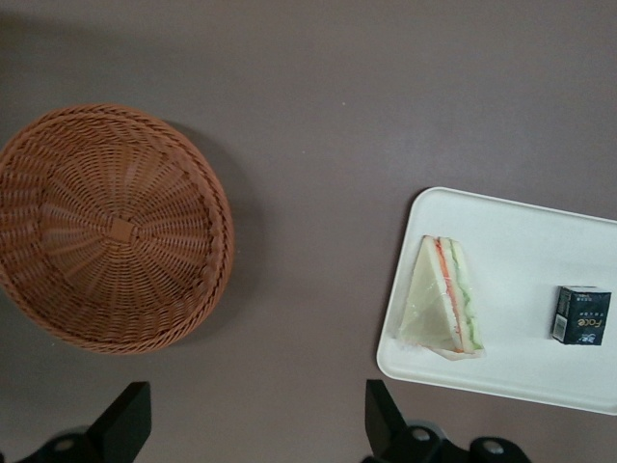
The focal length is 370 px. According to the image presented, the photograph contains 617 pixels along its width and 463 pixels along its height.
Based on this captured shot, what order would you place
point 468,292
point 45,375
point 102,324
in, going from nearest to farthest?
1. point 468,292
2. point 102,324
3. point 45,375

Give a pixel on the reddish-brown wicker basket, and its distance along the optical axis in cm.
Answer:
[106, 227], 46.3 cm

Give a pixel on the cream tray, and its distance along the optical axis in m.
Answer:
(520, 231), 0.484 m

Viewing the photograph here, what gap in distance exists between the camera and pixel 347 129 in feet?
1.515

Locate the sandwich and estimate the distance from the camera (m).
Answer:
(444, 309), 0.419 m

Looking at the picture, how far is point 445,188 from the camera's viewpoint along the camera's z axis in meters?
0.463

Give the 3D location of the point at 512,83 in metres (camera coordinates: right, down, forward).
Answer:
(0.245, -0.186, 0.453)

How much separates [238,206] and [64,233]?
22.2 centimetres

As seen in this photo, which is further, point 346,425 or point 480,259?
point 346,425

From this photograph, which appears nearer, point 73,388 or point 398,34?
point 398,34

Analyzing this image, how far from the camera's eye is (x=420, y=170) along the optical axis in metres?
0.471

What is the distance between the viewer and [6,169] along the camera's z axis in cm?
41.8

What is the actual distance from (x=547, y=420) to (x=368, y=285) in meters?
0.333

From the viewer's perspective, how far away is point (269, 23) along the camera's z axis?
44.0 cm

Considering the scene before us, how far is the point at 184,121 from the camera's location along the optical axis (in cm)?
45.9

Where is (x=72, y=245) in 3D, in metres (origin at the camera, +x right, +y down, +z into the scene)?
(-0.302, 0.012, 0.471)

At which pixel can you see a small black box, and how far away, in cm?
[581, 314], 47.9 cm

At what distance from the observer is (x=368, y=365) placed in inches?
20.47

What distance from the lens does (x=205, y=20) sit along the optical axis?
1.441ft

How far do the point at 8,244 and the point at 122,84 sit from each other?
23.5cm

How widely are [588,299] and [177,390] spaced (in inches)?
22.18
